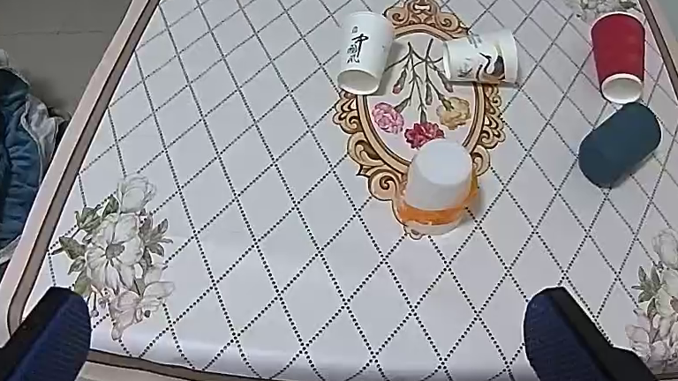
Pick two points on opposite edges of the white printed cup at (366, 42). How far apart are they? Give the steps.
Actual span ≈ 10.7 cm
Edges: (358, 95), (372, 12)
Span in pixels = √((372 - 358)² + (95 - 12)²) = 84 px
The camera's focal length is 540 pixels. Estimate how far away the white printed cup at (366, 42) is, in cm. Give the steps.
Distance = focal length · actual span / span in pixels = 540 · 10.7 / 84 = 68.8 cm
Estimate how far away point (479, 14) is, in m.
0.775
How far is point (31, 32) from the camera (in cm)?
189.9
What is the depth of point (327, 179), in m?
0.609
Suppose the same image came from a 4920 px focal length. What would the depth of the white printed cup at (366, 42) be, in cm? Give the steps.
Distance = focal length · actual span / span in pixels = 4920 · 10.7 / 84 = 626.7 cm
